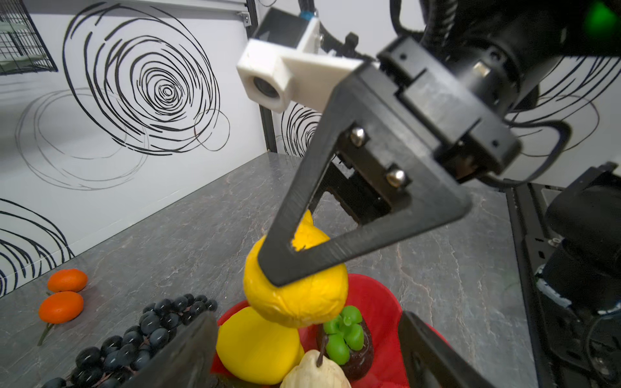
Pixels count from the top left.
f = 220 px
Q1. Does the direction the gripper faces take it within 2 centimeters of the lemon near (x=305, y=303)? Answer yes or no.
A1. Yes

